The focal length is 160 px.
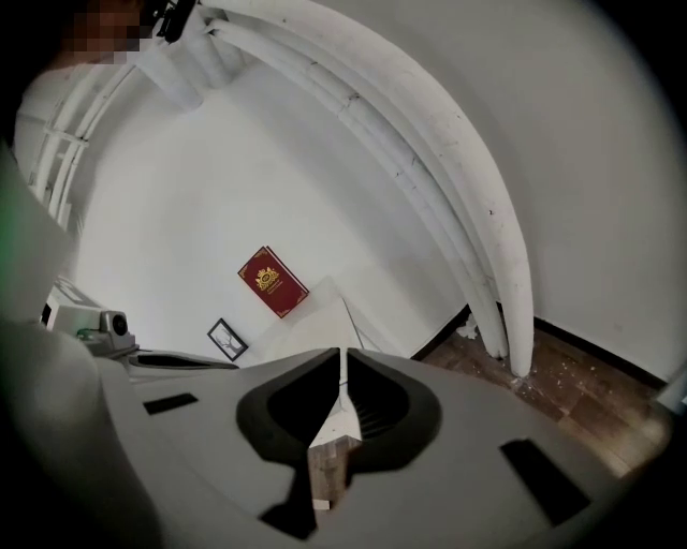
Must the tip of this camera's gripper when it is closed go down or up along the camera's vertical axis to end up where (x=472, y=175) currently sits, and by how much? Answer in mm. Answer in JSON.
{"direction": "up", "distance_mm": 209}

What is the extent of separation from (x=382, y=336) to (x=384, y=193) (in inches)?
26.69

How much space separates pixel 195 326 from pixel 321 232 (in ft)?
2.72

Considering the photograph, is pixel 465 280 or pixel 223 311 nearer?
pixel 465 280

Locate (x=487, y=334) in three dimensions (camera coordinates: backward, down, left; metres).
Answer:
(-0.498, 0.251, -0.578)

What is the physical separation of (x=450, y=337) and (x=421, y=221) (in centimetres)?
66.9

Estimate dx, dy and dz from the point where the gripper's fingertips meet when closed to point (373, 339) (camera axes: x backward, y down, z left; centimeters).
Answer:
(-66.3, 28.8, -15.6)

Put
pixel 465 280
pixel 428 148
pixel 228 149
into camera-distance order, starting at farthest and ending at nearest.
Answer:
1. pixel 228 149
2. pixel 465 280
3. pixel 428 148

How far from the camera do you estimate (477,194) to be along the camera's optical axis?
213mm

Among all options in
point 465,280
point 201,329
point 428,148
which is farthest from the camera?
point 201,329

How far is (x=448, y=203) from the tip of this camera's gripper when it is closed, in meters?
0.39

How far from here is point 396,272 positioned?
722 mm

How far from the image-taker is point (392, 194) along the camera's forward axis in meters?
0.66

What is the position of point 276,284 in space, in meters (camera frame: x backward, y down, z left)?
(-0.637, 0.055, 0.275)

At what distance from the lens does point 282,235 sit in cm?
64.6

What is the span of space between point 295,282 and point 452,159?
0.62 metres

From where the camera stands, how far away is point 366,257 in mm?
698

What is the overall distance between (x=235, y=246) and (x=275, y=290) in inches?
10.51

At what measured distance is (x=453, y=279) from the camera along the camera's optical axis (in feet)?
2.48

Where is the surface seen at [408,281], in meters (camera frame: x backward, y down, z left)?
(-0.734, 0.048, -0.307)

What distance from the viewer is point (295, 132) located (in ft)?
1.88

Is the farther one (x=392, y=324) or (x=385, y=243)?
(x=392, y=324)

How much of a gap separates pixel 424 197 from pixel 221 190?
31.32 inches

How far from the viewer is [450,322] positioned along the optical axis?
2.600ft

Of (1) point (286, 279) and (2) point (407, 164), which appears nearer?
(2) point (407, 164)

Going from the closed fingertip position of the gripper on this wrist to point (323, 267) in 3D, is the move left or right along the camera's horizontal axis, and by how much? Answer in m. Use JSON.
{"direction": "left", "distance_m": 0.077}

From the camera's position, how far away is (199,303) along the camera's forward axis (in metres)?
0.65
